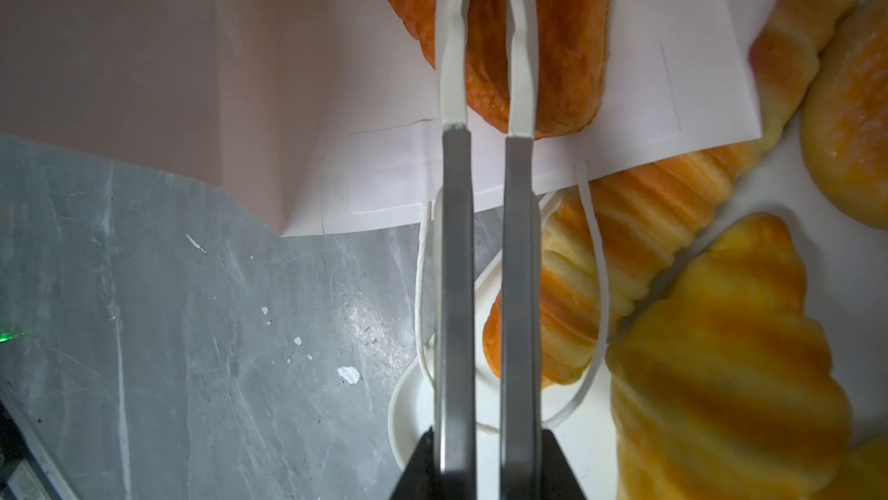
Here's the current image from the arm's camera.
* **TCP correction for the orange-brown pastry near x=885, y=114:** 13.6 centimetres to the right, then 7.1 centimetres up
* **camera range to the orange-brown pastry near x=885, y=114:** 11.9 centimetres
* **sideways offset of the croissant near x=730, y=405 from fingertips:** 7.9 centimetres to the right
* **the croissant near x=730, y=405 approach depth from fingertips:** 1.7 centimetres
